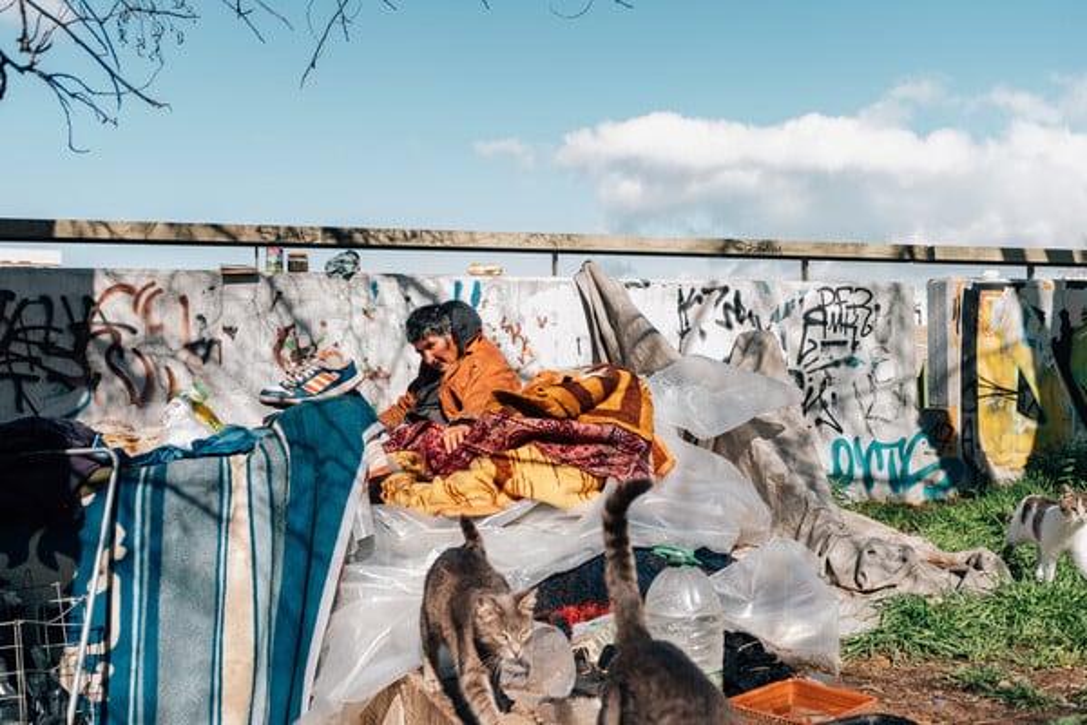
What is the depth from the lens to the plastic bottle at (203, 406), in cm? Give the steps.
Edge pixels: (186, 388), (220, 431)
True size across the line of sight ~ 23.6 cm
Size in pixels = sqrt((220 - 186)**2 + (431 - 388)**2) = 55 px
Focal length ~ 1060 px
Depth = focal length * true size / size in pixels = 1060 * 23.6 / 55 = 454.8 cm
